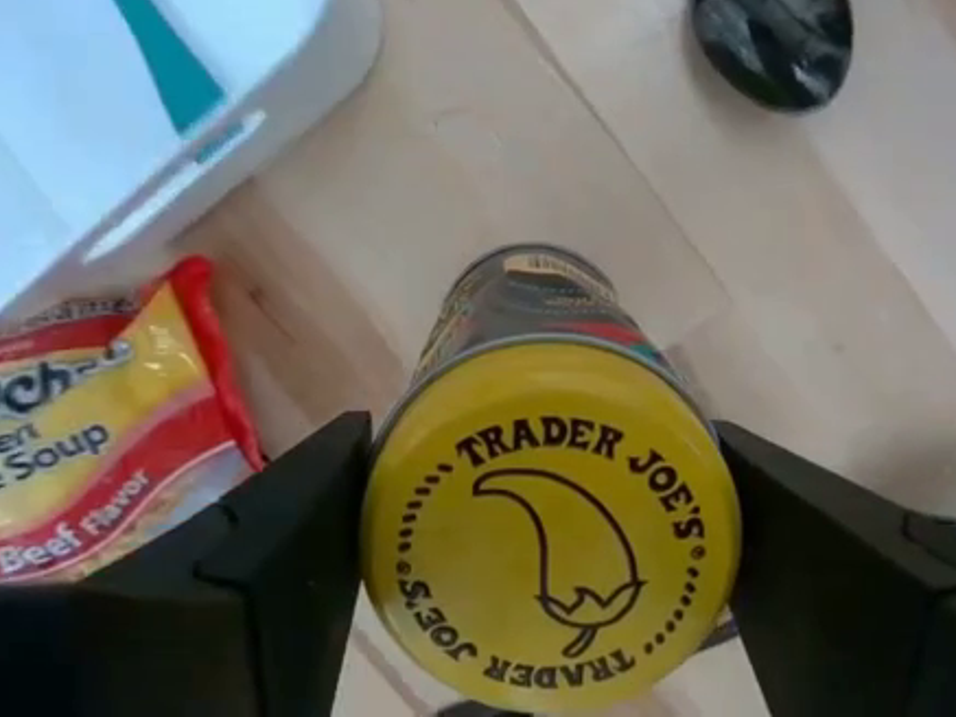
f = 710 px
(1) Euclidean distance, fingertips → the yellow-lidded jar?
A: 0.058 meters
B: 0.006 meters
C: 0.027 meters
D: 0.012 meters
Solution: C
